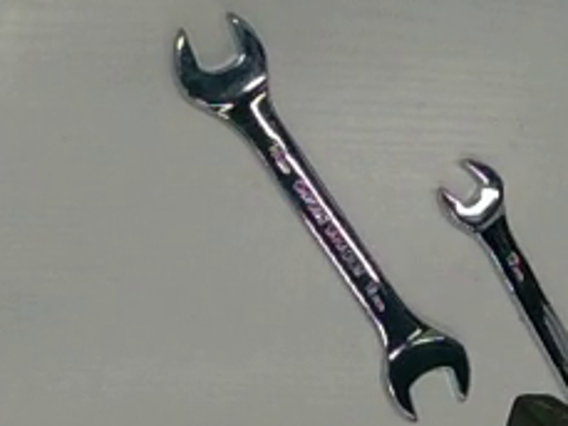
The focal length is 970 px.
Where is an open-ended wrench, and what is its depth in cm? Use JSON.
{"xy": [323, 219], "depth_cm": 35.3}
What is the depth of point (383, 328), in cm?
36.5
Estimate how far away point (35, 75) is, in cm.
32.4
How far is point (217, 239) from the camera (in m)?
0.346
